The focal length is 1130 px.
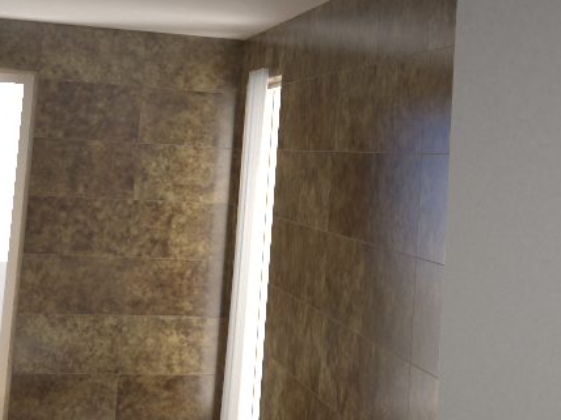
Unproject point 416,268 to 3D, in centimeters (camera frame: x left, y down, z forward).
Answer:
(-47, 20, 396)

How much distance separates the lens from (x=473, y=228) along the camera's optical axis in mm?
3716

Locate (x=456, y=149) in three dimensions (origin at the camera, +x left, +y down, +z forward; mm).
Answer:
(-576, -197, 3688)

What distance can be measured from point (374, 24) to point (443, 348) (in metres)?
1.47

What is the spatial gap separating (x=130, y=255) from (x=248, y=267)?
1.05 metres

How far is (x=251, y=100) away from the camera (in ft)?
22.3

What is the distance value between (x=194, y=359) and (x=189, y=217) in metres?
0.88

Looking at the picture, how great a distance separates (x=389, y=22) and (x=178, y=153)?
3.18m

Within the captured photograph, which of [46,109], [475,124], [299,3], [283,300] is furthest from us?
[46,109]

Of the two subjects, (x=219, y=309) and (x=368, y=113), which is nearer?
(x=368, y=113)

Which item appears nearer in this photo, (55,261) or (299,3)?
(299,3)

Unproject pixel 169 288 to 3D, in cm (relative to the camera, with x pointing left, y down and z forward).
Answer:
(69, 48, 737)

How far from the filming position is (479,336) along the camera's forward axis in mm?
3739

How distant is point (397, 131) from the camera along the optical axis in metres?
4.21

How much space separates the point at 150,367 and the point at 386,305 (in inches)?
133

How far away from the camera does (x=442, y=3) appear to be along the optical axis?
3796 mm

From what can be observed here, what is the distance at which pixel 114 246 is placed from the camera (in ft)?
23.9

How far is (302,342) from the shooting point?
5462 mm

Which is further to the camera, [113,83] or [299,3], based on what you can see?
[113,83]

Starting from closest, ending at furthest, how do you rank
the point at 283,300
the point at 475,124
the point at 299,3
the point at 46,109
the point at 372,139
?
the point at 475,124 < the point at 372,139 < the point at 299,3 < the point at 283,300 < the point at 46,109

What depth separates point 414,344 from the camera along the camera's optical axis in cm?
394

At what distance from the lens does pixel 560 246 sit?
12.4 ft

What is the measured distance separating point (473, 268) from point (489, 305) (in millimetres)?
131
